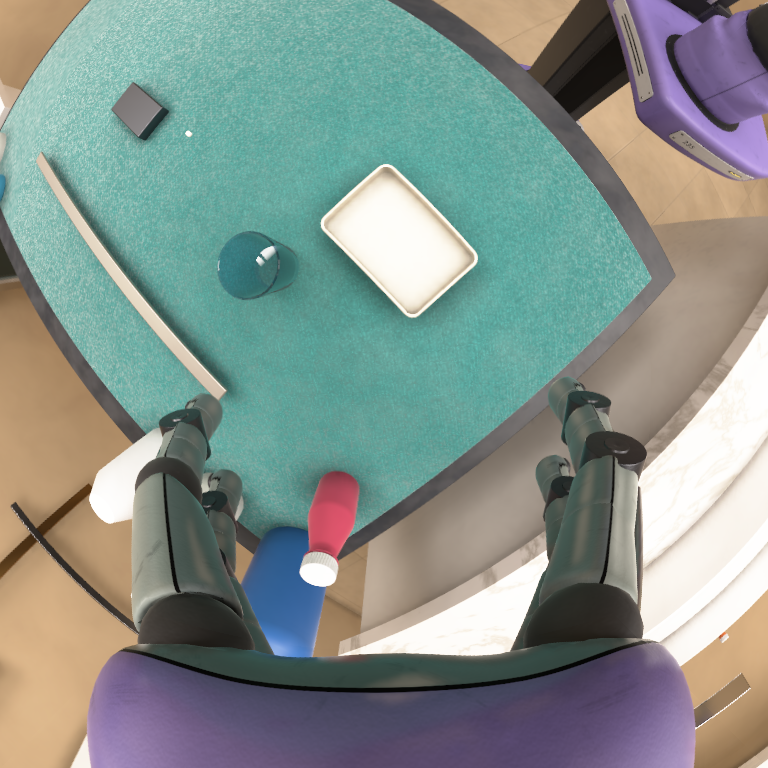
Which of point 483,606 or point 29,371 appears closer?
point 483,606

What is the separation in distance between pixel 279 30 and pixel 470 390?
0.514 meters

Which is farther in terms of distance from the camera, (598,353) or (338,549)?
(598,353)

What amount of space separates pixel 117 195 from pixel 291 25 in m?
0.314

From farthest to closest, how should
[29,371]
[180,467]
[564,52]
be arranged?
[29,371], [564,52], [180,467]

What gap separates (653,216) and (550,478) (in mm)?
1602

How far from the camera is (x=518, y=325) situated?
0.349 metres

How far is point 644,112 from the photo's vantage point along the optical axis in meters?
0.253

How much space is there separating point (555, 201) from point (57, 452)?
1.748 metres

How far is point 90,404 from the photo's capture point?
123.2cm

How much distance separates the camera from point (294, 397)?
381 mm

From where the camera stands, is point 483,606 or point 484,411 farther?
point 483,606

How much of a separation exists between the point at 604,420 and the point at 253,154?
39.9 centimetres

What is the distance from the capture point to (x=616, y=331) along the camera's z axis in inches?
13.89

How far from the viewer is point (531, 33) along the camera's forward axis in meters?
0.788

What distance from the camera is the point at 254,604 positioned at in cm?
29.9

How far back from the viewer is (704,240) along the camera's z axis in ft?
2.024

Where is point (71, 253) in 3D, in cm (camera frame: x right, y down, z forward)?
(-46.3, -19.3, 32.6)

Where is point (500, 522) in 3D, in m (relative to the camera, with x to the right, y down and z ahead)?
(0.232, 0.276, 0.613)

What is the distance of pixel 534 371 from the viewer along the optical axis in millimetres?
364

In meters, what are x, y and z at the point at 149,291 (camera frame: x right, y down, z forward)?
(-0.294, -0.116, 0.345)

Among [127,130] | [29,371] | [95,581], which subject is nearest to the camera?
[127,130]

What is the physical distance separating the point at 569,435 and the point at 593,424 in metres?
0.010
